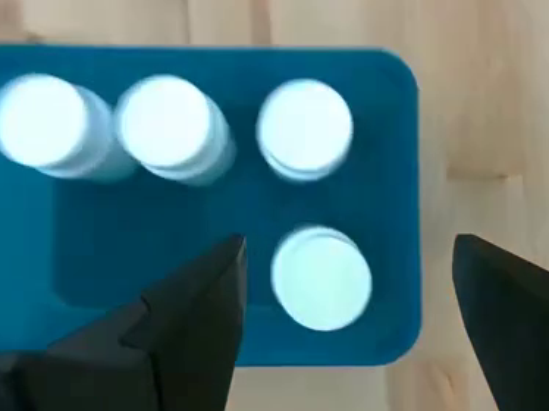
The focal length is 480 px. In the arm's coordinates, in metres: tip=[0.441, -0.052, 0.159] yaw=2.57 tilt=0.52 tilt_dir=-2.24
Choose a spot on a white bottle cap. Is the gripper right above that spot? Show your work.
White bottle cap: at (320, 276)
Where the gripper would land: (326, 254)
Gap right in the image: about -0.003 m
Gap up in the image: about -0.008 m
Image right, in the arm's axes = (cos(yaw), sin(yaw)) = (cos(2.57), sin(2.57)) = (-0.841, 0.541)
Image up, in the arm's axes = (-sin(yaw), cos(yaw)) = (-0.541, -0.841)
Move = gap right * image right + gap up * image up = -0.003 * (-0.841, 0.541) + (-0.008) * (-0.541, -0.841) = (0.007, 0.005) m
Target = tip + move = (0.441, -0.052) + (0.007, 0.005) = (0.448, -0.047) m
Distance to move = sqrt(0.007^2 + 0.005^2) = 0.009 m
Lined up (within 0.02 m)? 0.009 < 0.02, so yes
